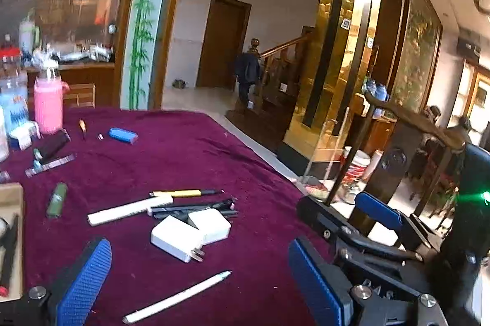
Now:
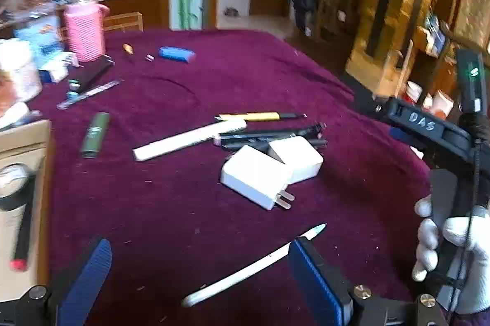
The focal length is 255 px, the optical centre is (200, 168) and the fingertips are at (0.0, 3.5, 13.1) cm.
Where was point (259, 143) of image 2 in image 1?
[181, 214]
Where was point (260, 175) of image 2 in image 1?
[179, 237]
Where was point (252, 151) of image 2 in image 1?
[174, 220]
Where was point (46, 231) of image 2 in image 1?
[23, 270]
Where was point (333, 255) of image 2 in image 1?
[236, 292]
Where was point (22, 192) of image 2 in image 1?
[2, 239]
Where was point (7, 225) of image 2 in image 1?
out of view
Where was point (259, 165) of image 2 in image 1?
[179, 230]
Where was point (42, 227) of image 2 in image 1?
[21, 265]
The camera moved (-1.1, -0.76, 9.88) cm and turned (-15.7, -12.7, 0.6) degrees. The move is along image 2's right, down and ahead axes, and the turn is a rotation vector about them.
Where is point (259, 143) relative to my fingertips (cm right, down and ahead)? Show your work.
In image 1: (181, 214)
Lens distortion: too large to triangulate
Depth by eye ~ 29.4 cm
Right of the camera ~ 7.1 cm
Down from the camera ~ -2.9 cm
Offset = (right, down, depth) - fingertips = (7.1, -2.9, 29.4) - (0.0, 3.5, 13.1) = (7.1, -6.4, 16.3) cm
Would the fingertips close on that exact spot? no
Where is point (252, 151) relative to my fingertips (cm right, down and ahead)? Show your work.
In image 1: (174, 220)
Lens distortion: too large to triangulate
Depth by eye ~ 25.6 cm
Right of the camera ~ 5.4 cm
Down from the camera ~ -1.7 cm
Offset = (right, down, depth) - fingertips = (5.4, -1.7, 25.6) - (0.0, 3.5, 13.1) = (5.4, -5.2, 12.5) cm
Would the fingertips close on that exact spot? no
